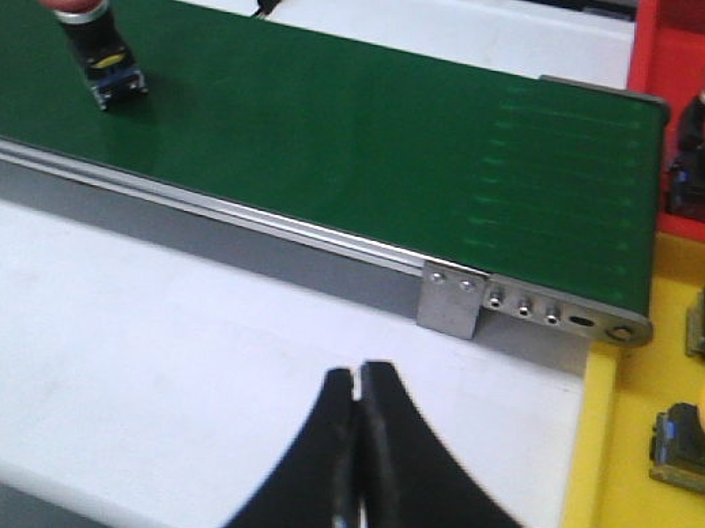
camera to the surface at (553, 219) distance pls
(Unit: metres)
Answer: 0.353 metres
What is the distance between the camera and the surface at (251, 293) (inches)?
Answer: 16.3 inches
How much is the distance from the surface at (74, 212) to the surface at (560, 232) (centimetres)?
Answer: 31.2 centimetres
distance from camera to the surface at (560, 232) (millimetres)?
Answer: 349 millimetres
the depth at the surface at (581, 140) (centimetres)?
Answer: 38.2 centimetres
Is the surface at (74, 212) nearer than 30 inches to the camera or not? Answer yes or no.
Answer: yes
